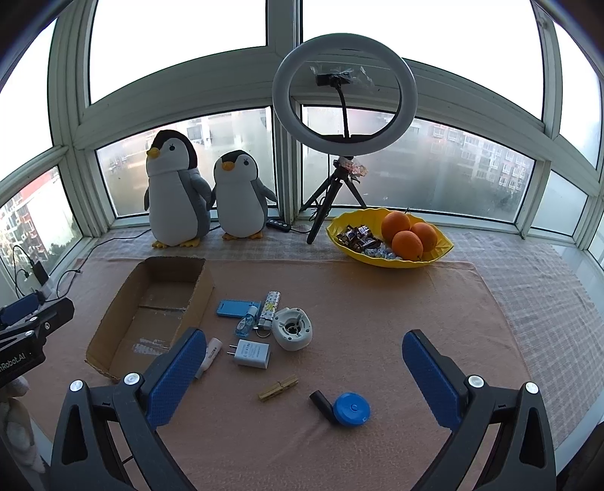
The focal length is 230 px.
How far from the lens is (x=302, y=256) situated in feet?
1.699

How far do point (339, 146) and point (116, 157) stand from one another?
69.7 cm

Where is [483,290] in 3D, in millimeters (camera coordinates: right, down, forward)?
(411, 64, 414)

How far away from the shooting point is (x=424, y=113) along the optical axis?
436 millimetres

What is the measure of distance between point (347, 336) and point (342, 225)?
0.285 meters

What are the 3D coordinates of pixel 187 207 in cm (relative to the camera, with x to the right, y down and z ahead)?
(-28.2, -13.3, 50.9)

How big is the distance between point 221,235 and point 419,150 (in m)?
0.591

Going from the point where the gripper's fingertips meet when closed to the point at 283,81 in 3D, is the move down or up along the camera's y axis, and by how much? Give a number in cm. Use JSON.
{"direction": "up", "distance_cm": 33.3}

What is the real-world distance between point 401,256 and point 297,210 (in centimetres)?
29.8

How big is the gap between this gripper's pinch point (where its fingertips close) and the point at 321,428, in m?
0.211

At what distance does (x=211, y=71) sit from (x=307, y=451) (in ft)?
2.254

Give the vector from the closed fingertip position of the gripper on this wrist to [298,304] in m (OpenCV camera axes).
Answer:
(-0.010, 0.039, 0.279)

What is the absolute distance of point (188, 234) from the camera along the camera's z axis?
1.771 feet

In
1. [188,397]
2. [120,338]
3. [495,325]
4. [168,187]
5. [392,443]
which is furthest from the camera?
[168,187]

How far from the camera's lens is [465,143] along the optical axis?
1.628 ft

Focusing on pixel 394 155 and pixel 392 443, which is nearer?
pixel 392 443

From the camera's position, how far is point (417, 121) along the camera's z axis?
48.0 cm

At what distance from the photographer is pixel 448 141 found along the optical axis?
1.647ft

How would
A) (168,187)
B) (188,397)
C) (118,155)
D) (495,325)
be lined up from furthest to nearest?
(118,155)
(168,187)
(495,325)
(188,397)

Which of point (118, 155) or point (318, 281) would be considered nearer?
point (318, 281)

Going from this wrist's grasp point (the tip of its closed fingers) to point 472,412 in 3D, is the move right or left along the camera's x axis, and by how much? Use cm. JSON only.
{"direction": "right", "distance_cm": 5.3}

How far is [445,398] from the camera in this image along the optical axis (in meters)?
0.063

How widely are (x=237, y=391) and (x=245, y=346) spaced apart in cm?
6.9

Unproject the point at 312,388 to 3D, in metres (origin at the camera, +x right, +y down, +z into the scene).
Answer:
(0.013, 0.174, 0.291)

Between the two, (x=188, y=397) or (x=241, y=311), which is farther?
(x=241, y=311)

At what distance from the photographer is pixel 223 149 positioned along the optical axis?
0.536 metres

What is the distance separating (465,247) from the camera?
1.804ft
